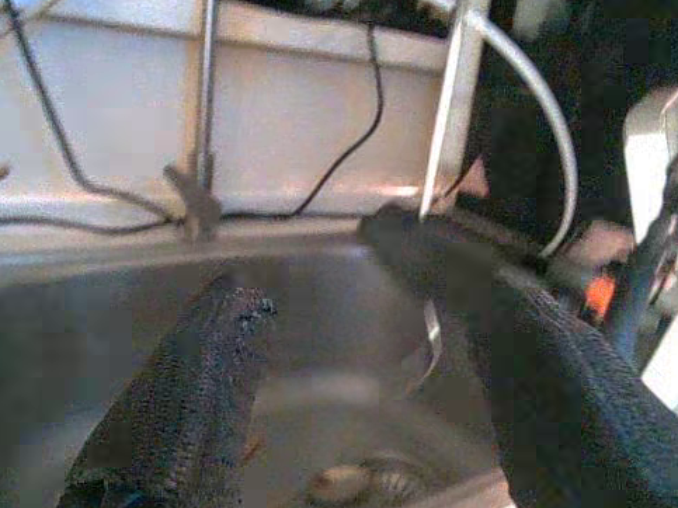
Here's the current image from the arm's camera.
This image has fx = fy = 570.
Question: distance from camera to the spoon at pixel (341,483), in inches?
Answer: 21.2

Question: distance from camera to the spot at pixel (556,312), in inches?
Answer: 3.3

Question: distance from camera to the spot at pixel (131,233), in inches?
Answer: 22.1

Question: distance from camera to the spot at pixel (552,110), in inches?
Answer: 18.7

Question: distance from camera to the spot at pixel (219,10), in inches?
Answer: 21.7

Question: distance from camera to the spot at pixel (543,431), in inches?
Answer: 2.9

